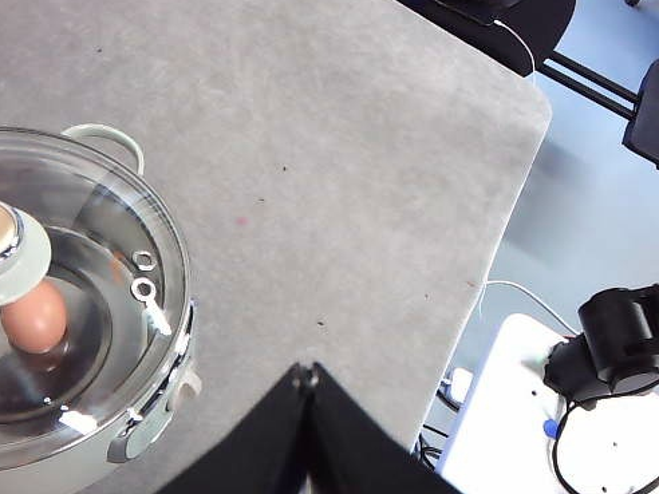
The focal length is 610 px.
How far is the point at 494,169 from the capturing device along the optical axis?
2.515ft

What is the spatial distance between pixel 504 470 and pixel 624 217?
172.2 cm

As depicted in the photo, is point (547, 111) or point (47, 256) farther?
point (547, 111)

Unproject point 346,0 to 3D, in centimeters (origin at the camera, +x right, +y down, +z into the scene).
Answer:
(2.3, -34.2, 85.7)

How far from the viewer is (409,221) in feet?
2.243

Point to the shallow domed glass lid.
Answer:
(23,300)

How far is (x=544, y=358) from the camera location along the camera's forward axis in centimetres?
62.5

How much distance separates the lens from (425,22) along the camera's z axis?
0.883 m

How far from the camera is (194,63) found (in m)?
0.714

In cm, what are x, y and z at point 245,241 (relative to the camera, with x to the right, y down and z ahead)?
(-8.4, -0.5, 60.9)

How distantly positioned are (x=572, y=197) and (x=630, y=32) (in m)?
0.965

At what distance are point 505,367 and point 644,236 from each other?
1655 millimetres

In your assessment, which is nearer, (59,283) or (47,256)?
(47,256)

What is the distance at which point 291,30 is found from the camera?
792 millimetres

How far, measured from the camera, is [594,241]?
1.937 meters

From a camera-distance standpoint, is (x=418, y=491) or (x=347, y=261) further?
(x=347, y=261)

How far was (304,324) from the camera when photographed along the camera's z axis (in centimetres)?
58.0

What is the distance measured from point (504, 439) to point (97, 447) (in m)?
0.367
